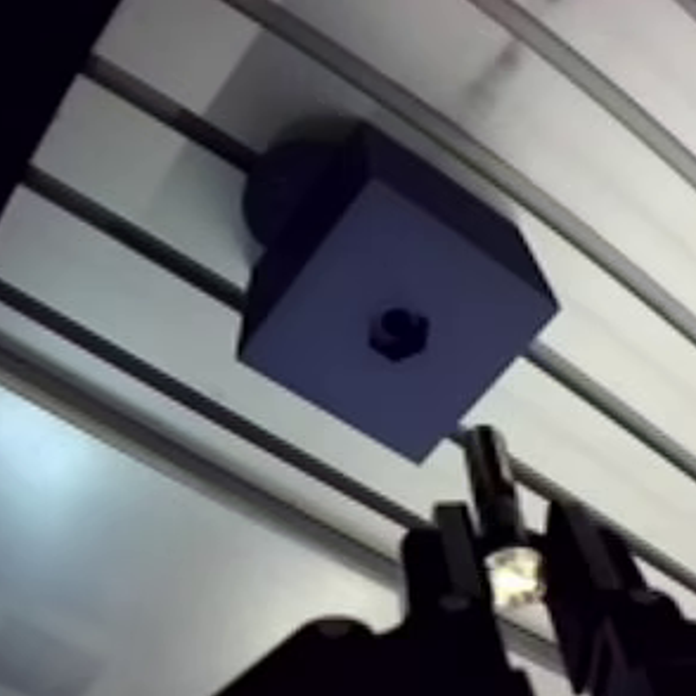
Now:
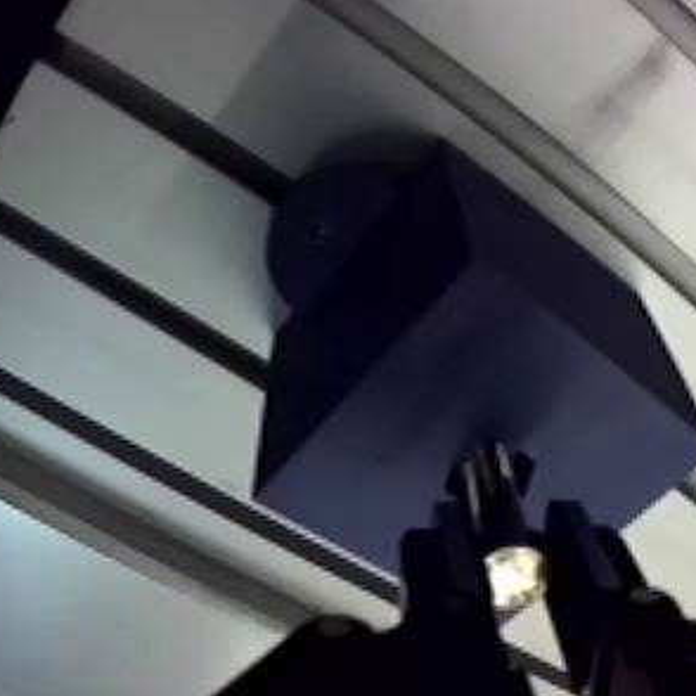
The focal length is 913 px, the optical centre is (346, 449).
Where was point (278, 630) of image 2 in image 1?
[260, 519]
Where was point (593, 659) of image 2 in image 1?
on the gripper
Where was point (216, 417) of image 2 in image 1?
[207, 338]
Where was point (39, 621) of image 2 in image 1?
[69, 520]
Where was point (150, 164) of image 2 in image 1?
[159, 146]
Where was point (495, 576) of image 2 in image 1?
moved
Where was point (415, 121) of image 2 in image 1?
[344, 109]
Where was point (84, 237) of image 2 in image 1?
[111, 202]
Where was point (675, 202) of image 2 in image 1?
[538, 158]
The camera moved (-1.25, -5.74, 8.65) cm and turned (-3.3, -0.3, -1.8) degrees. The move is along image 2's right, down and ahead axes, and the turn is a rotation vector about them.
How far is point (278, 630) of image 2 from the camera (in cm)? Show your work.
Match in image 1: (260, 519)
Lens distortion: small
With the camera's turn undone = (260, 519) rotated by (3.3, 0.3, 1.8) degrees = (264, 464)
Parallax in y = 464 - 630 = -166 px
Pixels from centre = 464 - 449 = 15 px
Depth = (focal length * move down - pixels from centre * move ahead) / parallax = (913 * (-5.74) - 15 * 8.65) / (-166) = (-5240.62 - 129.75) / (-166) = -5370.37 / (-166) = 32.4 cm
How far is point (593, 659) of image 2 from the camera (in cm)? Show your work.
Match in image 1: it moves with the camera, so can't triangulate
Estimated depth ~ 14.1 cm
